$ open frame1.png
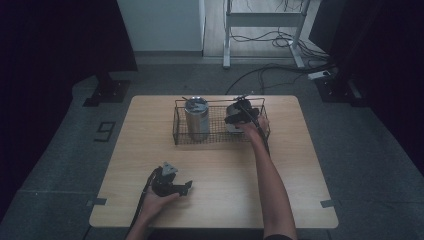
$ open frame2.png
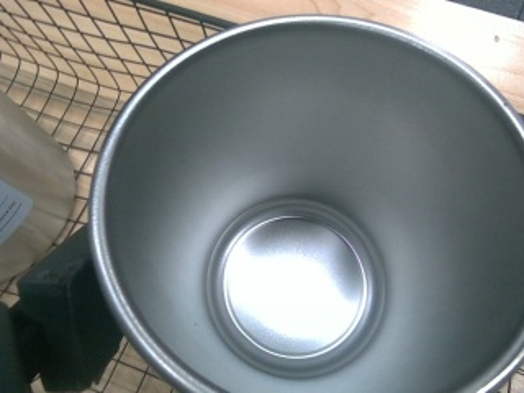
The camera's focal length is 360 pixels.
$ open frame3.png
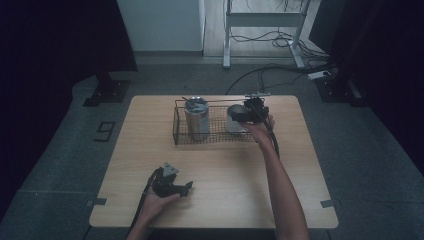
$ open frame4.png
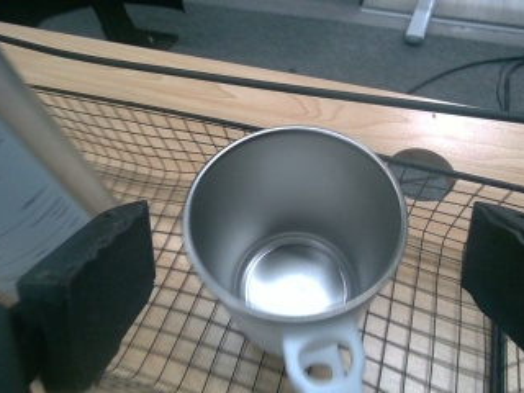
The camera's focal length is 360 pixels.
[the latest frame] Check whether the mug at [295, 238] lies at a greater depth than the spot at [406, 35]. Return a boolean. False
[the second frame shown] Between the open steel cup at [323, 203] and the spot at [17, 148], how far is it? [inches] The distance of the spot at [17, 148] from the open steel cup at [323, 203] is about 4.7 inches.
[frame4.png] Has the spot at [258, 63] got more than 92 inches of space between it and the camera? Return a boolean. False
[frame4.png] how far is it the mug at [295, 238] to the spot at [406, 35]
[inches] Straight-line distance, the mug at [295, 238] to the spot at [406, 35]: 57.7 inches.
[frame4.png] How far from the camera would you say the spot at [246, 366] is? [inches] The image puts the spot at [246, 366] at a depth of 7.9 inches.
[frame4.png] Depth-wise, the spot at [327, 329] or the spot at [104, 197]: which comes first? Of the spot at [327, 329] and the spot at [104, 197], the lower depth value goes to the spot at [327, 329].
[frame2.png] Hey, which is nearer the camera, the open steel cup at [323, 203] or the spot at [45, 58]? Out of the open steel cup at [323, 203] and the spot at [45, 58], closest to the camera is the open steel cup at [323, 203].
